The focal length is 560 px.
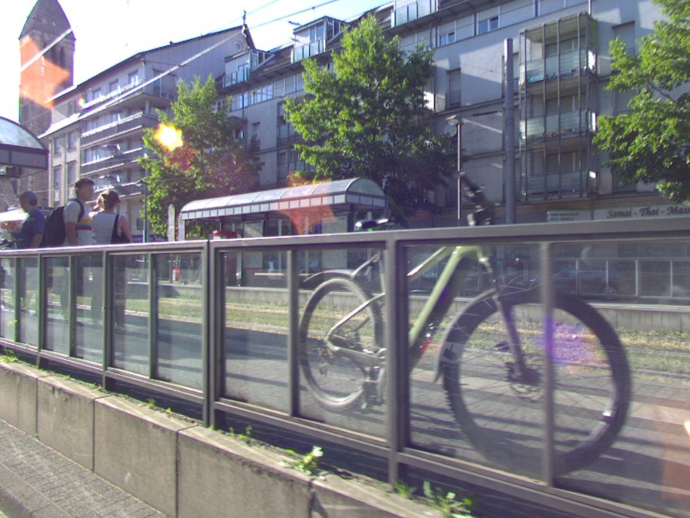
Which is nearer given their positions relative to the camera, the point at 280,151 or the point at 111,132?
the point at 280,151

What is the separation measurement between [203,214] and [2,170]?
8710 millimetres

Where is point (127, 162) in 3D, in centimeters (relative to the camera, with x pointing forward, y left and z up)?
(4907, 1900, 821)

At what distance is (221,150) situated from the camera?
39.2m

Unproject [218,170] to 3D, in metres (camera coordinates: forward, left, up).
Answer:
(40.36, 9.08, 6.19)

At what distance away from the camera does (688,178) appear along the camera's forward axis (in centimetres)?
1943

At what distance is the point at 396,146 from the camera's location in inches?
1181

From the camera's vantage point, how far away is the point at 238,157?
3726 centimetres

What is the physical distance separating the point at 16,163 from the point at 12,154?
0.15 metres

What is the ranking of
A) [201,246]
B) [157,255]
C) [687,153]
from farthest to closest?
[687,153]
[157,255]
[201,246]

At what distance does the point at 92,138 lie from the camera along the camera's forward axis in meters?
54.0

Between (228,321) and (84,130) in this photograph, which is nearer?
(228,321)

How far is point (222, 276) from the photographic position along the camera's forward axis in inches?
818

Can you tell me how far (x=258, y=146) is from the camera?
144 feet

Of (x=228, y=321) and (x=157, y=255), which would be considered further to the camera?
(x=228, y=321)

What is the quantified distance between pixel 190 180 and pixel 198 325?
1241 inches

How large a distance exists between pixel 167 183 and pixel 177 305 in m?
24.6

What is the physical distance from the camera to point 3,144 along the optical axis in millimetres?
9155

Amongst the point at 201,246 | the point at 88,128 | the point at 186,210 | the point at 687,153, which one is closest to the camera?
the point at 201,246

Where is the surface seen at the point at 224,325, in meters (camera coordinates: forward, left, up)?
(9.71, 2.08, -1.12)

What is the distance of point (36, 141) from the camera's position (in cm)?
951

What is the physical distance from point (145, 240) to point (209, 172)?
3940 cm

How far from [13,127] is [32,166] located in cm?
78
